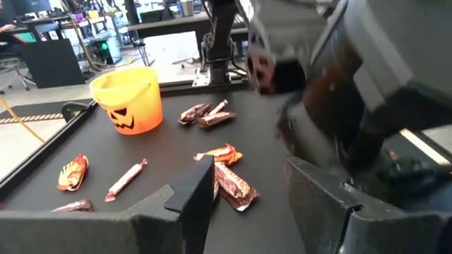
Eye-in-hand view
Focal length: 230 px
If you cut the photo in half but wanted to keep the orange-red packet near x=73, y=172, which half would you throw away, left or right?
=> right
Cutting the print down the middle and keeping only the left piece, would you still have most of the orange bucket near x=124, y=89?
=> yes
